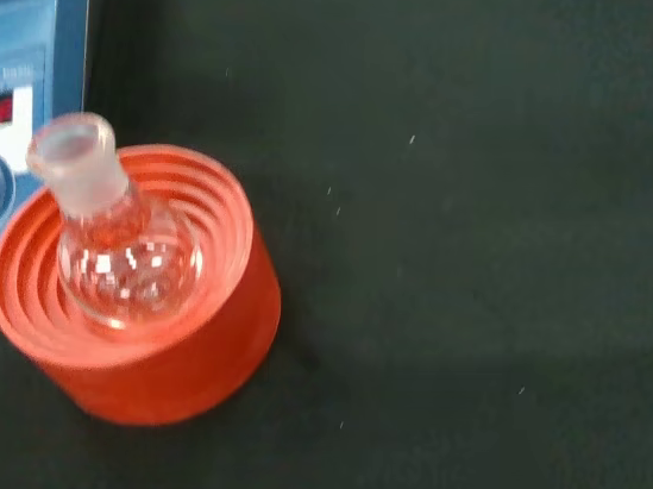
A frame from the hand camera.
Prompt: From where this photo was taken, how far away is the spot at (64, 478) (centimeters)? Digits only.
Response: 25.3

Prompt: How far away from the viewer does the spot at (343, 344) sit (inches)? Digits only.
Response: 10.7

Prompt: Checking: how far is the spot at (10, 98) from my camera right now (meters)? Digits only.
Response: 0.307

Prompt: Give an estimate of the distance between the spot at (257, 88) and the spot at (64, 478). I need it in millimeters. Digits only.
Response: 200

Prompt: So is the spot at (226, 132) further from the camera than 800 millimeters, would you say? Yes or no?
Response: No.

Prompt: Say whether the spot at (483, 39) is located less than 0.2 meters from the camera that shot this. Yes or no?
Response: No.

